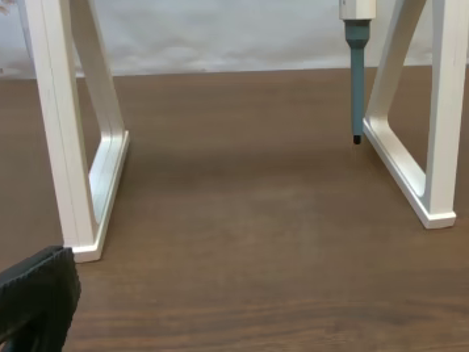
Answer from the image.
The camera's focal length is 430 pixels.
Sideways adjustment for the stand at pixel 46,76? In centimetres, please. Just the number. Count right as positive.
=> -15.2
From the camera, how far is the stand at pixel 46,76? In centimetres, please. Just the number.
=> 27.3
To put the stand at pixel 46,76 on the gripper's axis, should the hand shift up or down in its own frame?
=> down
